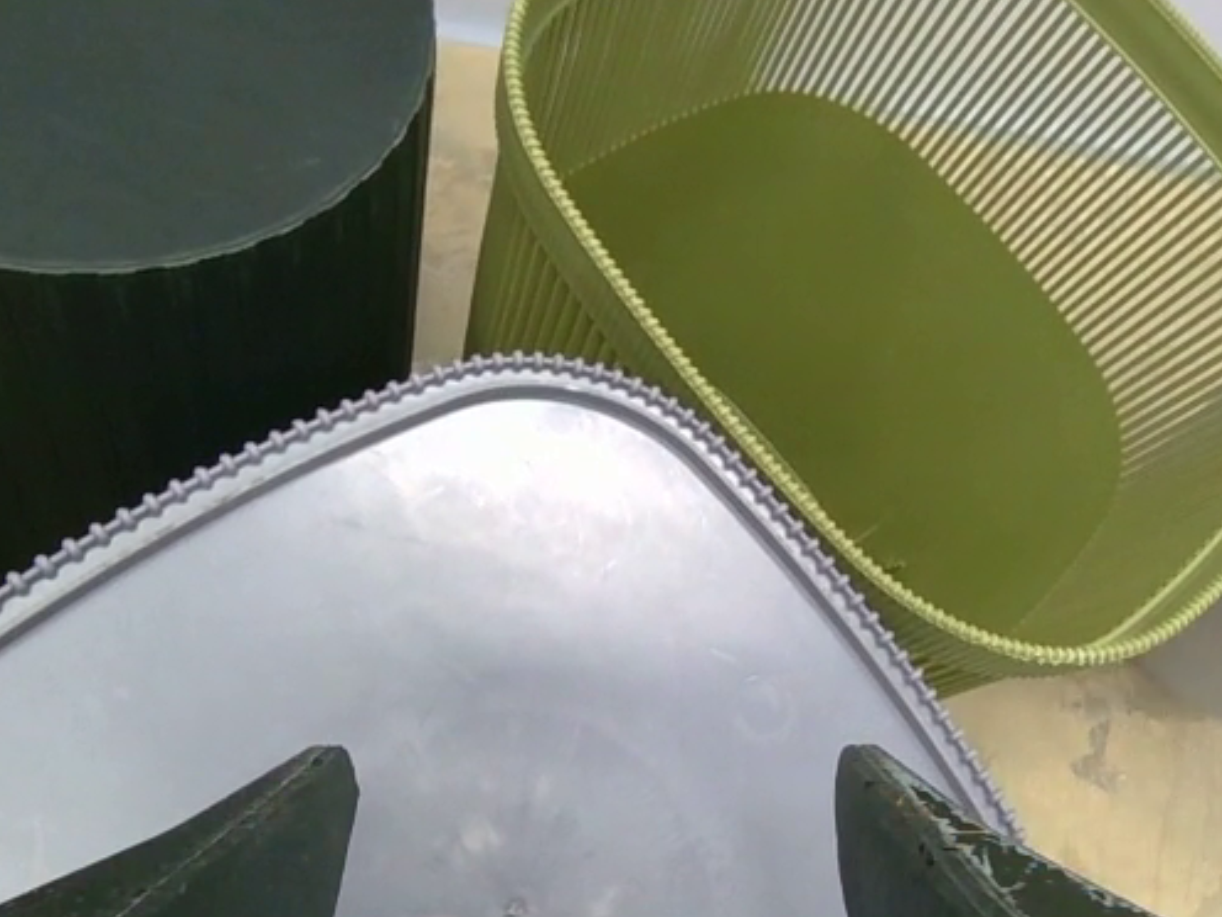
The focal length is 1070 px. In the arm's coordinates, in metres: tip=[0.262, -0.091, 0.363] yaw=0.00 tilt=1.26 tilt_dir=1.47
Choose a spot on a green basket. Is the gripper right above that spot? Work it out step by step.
Green basket: pixel (925, 215)
Going straight down, the gripper lands at: (519, 831)
Offset right in the image ≈ 0.178 m
Offset up in the image ≈ 0.287 m
Image right, in the arm's axes = (cos(yaw), sin(yaw)) = (cos(0.00), sin(0.00)) = (1.000, 0.000)
Image up, in the arm's axes = (-sin(yaw), cos(yaw)) = (0.000, 1.000)
Move = offset right * image right + offset up * image up = 0.178 * (1.000, 0.000) + 0.287 * (0.000, 1.000) = (0.178, 0.287) m
Target = tip + move = (0.262, -0.091) + (0.178, 0.287) = (0.440, 0.196) m
Length of the move = sqrt(0.178^2 + 0.287^2) = 0.338 m
Lined up (within 0.02 m)? 0.338 >= 0.02, so no
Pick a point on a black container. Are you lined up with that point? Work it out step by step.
Black container: pixel (52, 195)
Going straight down, the gripper lands at: (519, 831)
Offset right in the image ≈ -0.111 m
Offset up in the image ≈ 0.137 m
Image right, in the arm's axes = (cos(yaw), sin(yaw)) = (cos(0.00), sin(0.00)) = (1.000, 0.000)
Image up, in the arm's axes = (-sin(yaw), cos(yaw)) = (0.000, 1.000)
Move = offset right * image right + offset up * image up = -0.111 * (1.000, 0.000) + 0.137 * (0.000, 1.000) = (-0.111, 0.137) m
Target = tip + move = (0.262, -0.091) + (-0.111, 0.137) = (0.151, 0.046) m
Length of the move = sqrt((-0.111)^2 + 0.137^2) = 0.176 m
Lined up (within 0.02 m)? 0.176 >= 0.02, so no
